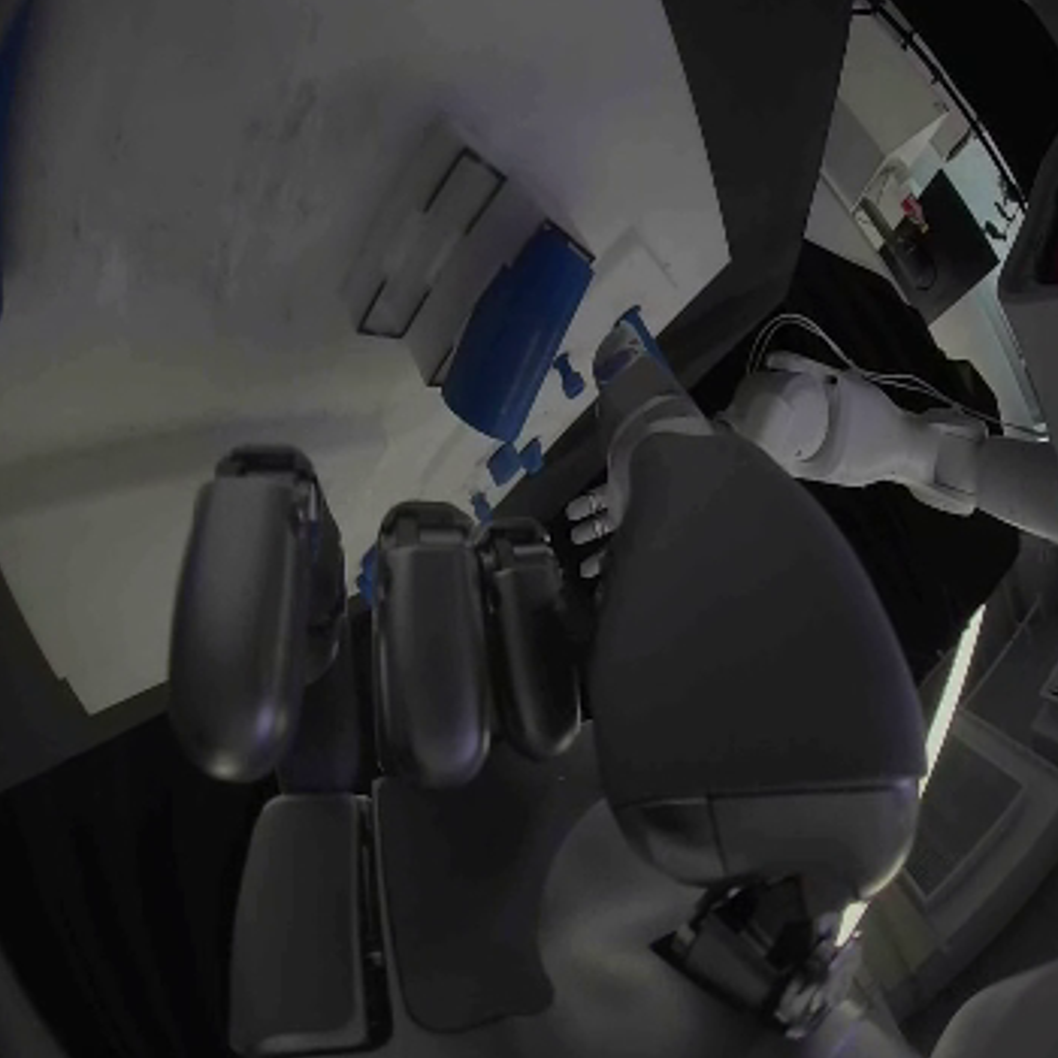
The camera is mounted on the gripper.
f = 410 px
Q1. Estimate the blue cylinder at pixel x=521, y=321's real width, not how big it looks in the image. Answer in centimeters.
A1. 2.9

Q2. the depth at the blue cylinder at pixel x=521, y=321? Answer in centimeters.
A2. 13.0

